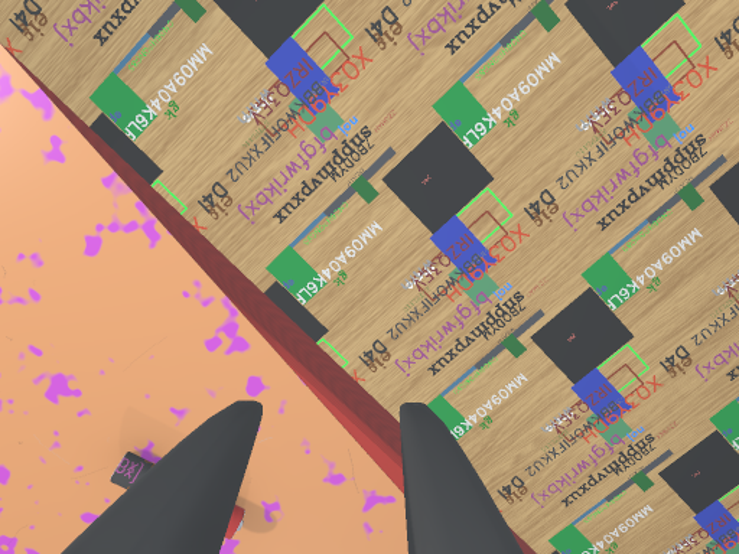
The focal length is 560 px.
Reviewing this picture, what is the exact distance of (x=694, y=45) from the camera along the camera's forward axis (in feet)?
2.780

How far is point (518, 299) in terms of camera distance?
3.112ft

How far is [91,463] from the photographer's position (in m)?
0.190

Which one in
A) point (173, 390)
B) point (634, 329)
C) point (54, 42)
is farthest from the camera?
point (634, 329)

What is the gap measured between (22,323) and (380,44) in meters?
0.769

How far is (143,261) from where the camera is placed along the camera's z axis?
173 millimetres

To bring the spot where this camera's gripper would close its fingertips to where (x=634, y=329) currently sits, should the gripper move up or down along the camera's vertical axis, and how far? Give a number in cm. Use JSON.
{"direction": "down", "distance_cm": 5.8}

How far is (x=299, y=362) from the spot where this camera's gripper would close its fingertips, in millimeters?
50

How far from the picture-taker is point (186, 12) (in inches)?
32.68

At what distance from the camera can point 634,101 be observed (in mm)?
868

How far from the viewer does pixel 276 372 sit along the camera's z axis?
0.598ft

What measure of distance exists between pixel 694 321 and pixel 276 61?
0.810 m

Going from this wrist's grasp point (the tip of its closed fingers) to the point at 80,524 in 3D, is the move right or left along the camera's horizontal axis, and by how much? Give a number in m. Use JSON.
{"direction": "left", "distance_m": 0.092}

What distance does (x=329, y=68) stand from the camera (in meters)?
0.852

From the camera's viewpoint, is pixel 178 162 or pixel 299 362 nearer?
pixel 299 362

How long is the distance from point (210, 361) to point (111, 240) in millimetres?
48

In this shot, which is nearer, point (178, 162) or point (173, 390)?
point (173, 390)

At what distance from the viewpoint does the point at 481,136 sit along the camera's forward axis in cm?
87.9

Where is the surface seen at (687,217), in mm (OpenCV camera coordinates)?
(517, -97, 915)

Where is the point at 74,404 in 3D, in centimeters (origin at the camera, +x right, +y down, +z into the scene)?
(-9.7, 4.2, 18.5)

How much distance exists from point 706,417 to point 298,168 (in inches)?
33.10

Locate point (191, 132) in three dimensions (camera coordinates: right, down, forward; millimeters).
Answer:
(-277, -225, 874)

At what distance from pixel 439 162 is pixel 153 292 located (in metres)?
0.759

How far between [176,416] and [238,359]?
2.9 centimetres

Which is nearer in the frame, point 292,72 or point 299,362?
point 299,362

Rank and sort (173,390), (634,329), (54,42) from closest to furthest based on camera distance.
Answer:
(173,390) → (54,42) → (634,329)

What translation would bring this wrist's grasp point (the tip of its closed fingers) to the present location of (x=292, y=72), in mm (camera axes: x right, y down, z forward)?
(-108, -341, 717)
